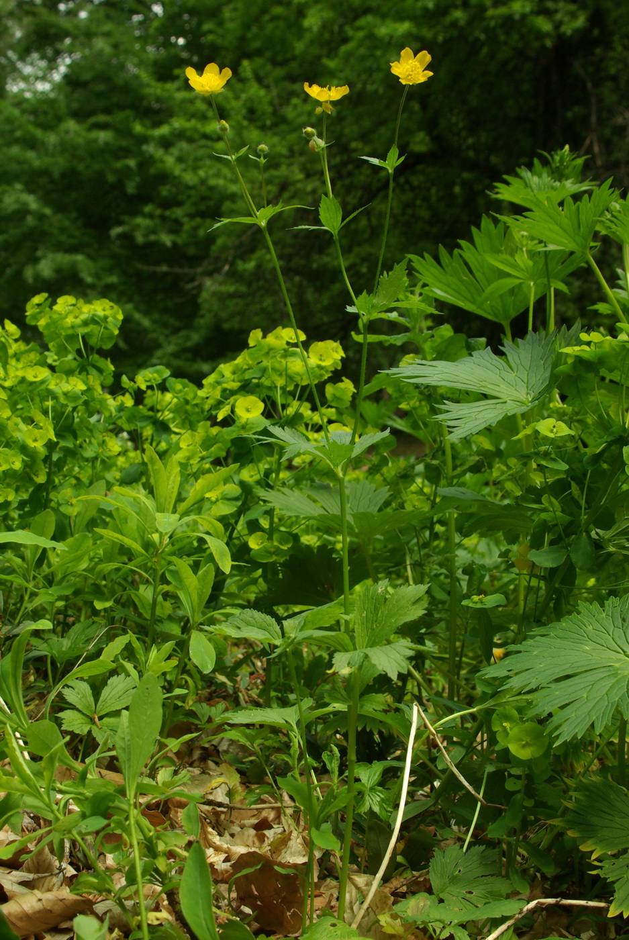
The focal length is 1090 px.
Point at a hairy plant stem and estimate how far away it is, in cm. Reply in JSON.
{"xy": [278, 275], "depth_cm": 69.8}
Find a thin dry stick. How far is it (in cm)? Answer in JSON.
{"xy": [397, 820], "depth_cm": 64.8}
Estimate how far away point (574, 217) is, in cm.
79.2
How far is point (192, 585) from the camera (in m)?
0.748
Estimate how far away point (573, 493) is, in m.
0.754
